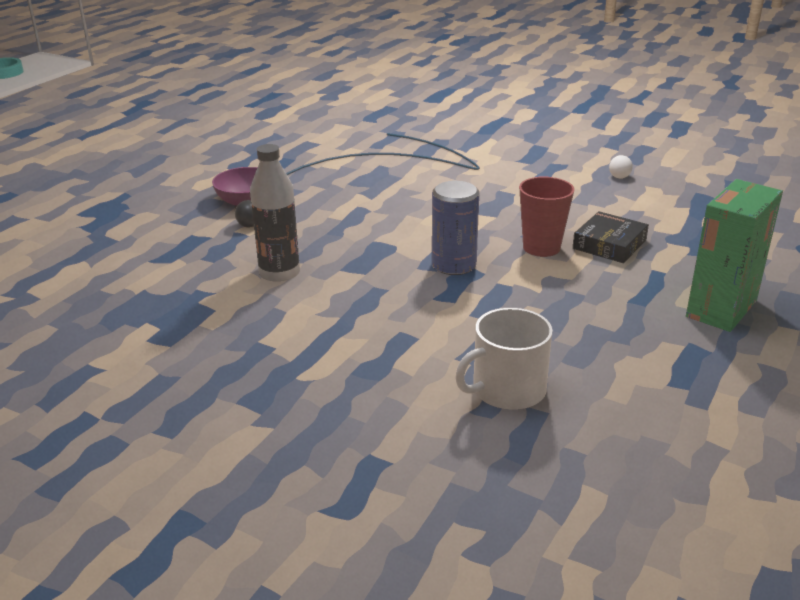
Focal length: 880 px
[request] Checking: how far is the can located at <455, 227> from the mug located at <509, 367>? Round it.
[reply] Looks like 0.3 meters.
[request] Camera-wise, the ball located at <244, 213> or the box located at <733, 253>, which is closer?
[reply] The box.
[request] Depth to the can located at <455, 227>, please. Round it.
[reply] Approximately 1.2 meters.
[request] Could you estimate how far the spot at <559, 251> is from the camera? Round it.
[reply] That's 1.3 meters.
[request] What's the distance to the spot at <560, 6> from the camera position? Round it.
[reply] The camera is 2.6 meters from the spot at <560, 6>.
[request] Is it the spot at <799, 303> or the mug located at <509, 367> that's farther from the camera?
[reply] That's the spot at <799, 303>.
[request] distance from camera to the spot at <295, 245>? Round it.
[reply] The depth is 1.2 meters.
